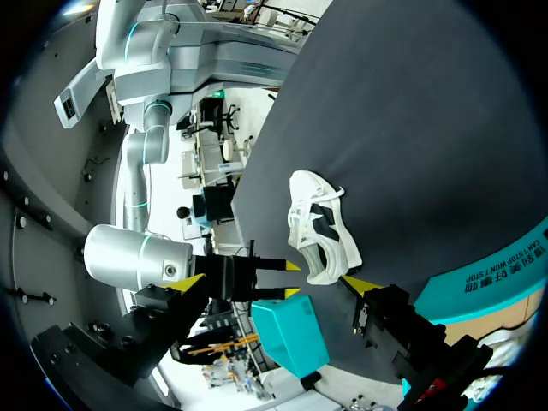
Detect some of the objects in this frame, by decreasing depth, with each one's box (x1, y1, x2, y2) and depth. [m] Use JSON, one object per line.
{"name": "black office chair", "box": [177, 98, 240, 140], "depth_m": 3.636}
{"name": "teal box", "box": [252, 295, 330, 378], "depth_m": 0.483}
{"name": "white sneaker", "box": [288, 170, 362, 285], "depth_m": 0.368}

